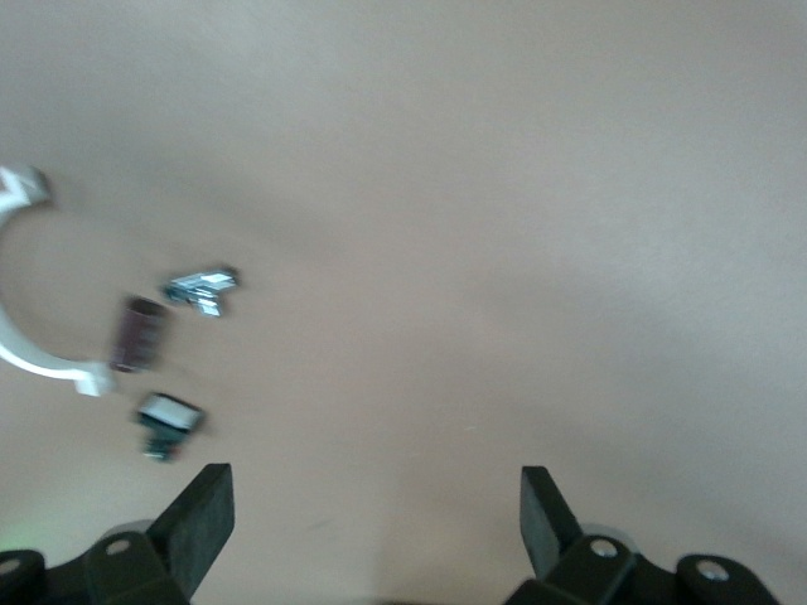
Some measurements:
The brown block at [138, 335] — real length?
2.6 in.
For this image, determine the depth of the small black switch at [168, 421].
16.9 in.
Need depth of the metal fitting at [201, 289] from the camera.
16.0 in.
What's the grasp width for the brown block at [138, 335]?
1.5 in.
